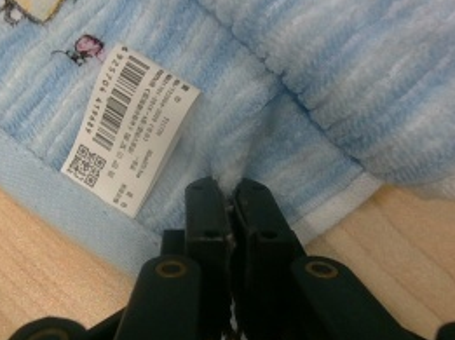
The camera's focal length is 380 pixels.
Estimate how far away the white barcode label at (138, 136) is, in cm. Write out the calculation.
Actual span ≈ 2.4 cm
Edges: (86, 110), (170, 153)
Apparent span = sqrt((170 - 86)^2 + (153 - 110)^2) = 94 px
Distance = focal length * actual span / apparent span = 380 * 2.4 / 94 = 9.7 cm
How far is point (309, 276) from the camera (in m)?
0.072
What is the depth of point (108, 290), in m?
0.109
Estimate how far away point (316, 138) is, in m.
0.097
